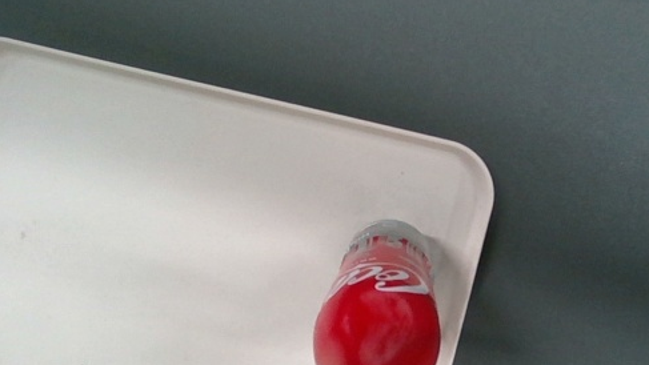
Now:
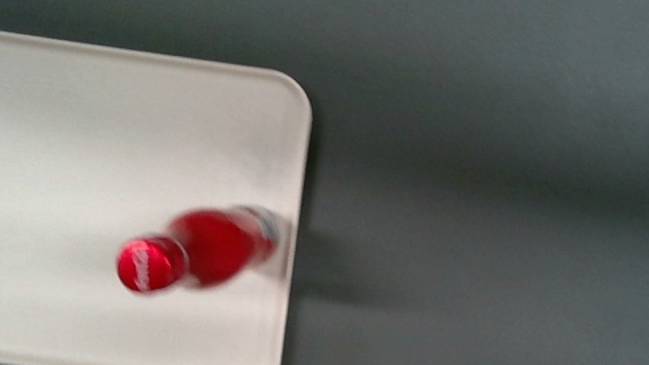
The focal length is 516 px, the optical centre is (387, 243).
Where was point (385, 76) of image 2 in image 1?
[590, 160]
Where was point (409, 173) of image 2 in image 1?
[609, 285]
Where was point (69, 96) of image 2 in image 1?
[202, 148]
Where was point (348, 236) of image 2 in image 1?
[521, 356]
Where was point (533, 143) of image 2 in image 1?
out of view
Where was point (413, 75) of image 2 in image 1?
[626, 162]
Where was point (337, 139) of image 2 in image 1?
[521, 232]
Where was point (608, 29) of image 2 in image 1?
out of view
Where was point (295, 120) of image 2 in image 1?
[469, 203]
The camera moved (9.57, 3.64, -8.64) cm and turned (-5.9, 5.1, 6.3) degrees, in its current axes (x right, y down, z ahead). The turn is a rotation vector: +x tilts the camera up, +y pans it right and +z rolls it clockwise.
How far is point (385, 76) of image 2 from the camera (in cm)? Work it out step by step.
Same point in image 1: (590, 160)
Lens distortion: small
Corrected for the turn = (590, 160) rotated by (5.9, -5.1, -6.3) degrees = (530, 88)
Disparity in x = 530 - 385 = 145 px
Pixels from centre = 530 - 387 = 143 px
Depth = (focal length * move right - pixels from centre * move ahead) / disparity = (516 * 9.57 - 143 * (-8.64)) / 145 = (4938.12 - (-1235.52)) / 145 = 6173.64 / 145 = 42.6 cm
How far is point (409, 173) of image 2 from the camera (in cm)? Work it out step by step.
Same point in image 1: (609, 285)
Lens distortion: small
Corrected for the turn = (609, 285) rotated by (5.9, -5.1, -6.3) degrees = (557, 210)
Disparity in x = 557 - 409 = 148 px
Pixels from centre = 557 - 387 = 170 px
Depth = (focal length * move right - pixels from centre * move ahead) / disparity = (516 * 9.57 - 170 * (-8.64)) / 148 = (4938.12 - (-1468.8)) / 148 = 6406.92 / 148 = 43.3 cm
